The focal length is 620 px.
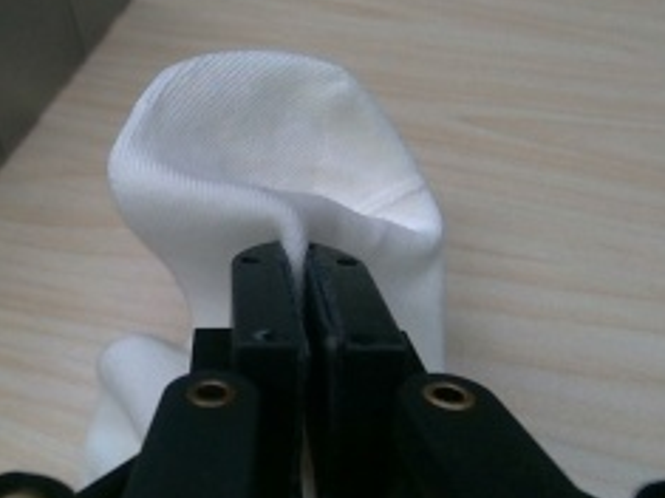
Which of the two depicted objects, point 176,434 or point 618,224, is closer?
point 176,434

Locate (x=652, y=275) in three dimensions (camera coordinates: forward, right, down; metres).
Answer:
(0.179, 0.083, 0.007)

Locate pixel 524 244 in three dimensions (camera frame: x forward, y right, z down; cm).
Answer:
(18.4, 5.3, -0.1)

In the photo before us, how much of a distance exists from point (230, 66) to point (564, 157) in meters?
0.12

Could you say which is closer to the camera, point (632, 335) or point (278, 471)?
point (278, 471)

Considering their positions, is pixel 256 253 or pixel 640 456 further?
pixel 640 456

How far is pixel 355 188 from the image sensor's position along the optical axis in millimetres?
146

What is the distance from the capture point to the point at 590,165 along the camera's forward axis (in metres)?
0.20

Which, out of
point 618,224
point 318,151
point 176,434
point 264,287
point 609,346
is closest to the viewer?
point 176,434

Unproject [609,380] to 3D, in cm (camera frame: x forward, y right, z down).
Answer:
(16.0, 6.5, 3.2)

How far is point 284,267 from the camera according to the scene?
9.8 centimetres

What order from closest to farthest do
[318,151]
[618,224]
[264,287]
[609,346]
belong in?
[264,287]
[318,151]
[609,346]
[618,224]

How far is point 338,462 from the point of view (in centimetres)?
7.8

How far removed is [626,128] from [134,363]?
17.0cm

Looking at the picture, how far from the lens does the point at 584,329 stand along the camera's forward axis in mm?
168

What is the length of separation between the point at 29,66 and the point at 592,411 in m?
0.20

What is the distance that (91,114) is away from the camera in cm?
21.4

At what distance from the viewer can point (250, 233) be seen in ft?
0.38

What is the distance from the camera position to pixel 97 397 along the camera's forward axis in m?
0.15

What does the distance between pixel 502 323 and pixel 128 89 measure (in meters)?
0.15

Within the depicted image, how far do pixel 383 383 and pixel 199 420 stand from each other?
2.4 cm

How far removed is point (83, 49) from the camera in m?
0.23

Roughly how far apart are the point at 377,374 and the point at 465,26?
0.20 meters
